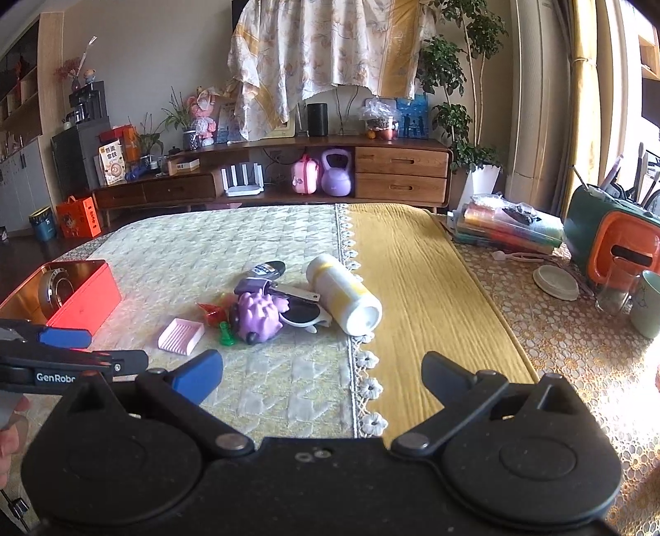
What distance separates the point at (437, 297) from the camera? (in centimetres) ~36.4 cm
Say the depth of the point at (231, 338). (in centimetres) ~30.7 cm
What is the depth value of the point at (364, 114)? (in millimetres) ~1515 mm
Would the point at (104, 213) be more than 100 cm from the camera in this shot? yes
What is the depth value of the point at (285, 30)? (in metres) ~1.349 m
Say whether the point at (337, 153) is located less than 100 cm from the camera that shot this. no
